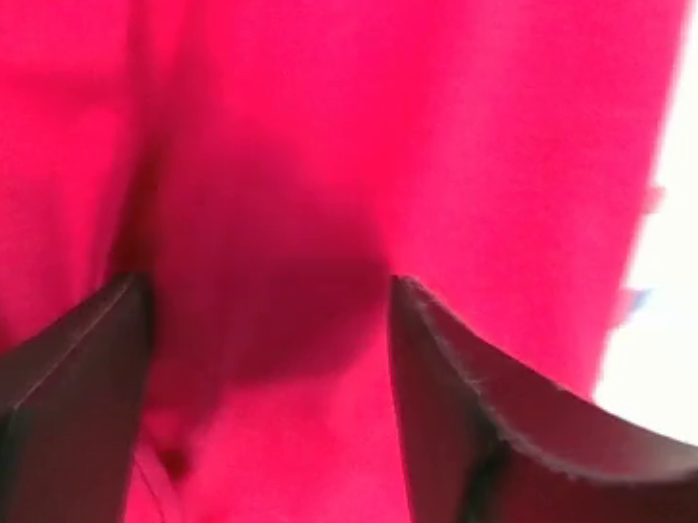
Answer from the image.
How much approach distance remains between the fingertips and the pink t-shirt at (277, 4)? About 0.03 meters along the axis.
